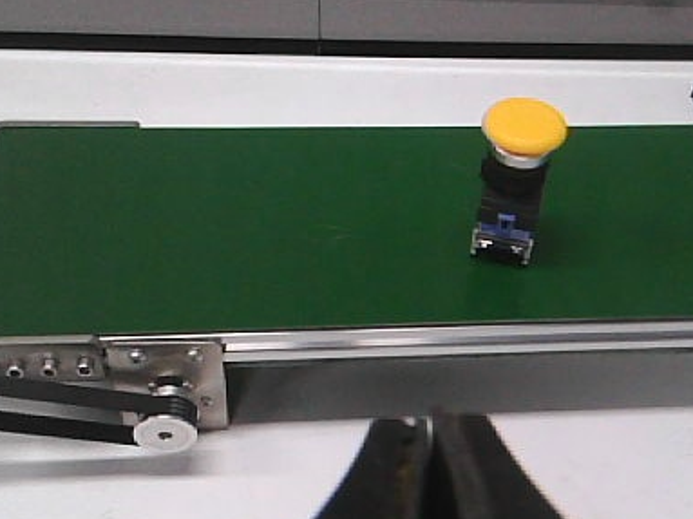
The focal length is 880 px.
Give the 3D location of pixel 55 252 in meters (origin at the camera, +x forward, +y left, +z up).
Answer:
(0.434, 0.136, 0.003)

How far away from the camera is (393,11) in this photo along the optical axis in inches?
25.96

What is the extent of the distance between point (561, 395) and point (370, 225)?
0.444 ft

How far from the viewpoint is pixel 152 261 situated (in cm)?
43.0

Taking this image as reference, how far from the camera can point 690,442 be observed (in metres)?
0.438

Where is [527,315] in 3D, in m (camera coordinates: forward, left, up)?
(0.407, -0.084, -0.026)

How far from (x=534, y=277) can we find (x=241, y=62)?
0.337 metres

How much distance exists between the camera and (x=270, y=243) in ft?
1.442

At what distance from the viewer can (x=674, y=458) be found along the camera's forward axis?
43.1 cm

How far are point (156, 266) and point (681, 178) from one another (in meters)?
0.281

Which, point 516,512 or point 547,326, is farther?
point 547,326

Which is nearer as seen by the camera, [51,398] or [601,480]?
[51,398]

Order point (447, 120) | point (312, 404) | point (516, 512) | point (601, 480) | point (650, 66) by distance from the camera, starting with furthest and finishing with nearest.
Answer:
1. point (650, 66)
2. point (447, 120)
3. point (312, 404)
4. point (601, 480)
5. point (516, 512)

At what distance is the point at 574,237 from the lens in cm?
44.3

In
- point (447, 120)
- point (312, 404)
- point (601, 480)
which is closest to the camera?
point (601, 480)

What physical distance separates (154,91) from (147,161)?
0.177 meters

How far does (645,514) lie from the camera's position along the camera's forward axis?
410 mm

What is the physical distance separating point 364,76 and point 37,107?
0.744ft

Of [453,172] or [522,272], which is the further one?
[453,172]

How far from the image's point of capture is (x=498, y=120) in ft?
1.289

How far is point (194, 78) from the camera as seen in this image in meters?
0.655

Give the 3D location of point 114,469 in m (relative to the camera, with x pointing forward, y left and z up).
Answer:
(0.429, 0.108, -0.099)

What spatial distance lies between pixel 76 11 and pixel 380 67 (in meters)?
0.221
